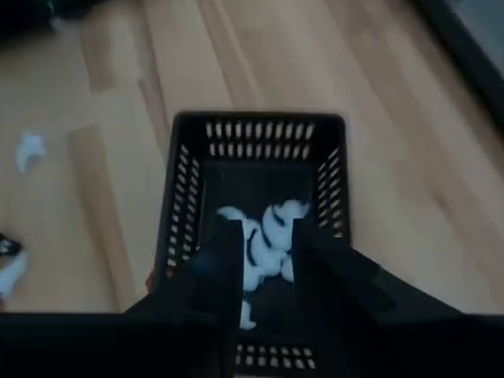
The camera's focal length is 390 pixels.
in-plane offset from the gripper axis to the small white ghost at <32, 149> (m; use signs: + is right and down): -0.172, 0.039
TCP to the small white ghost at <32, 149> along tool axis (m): 0.201
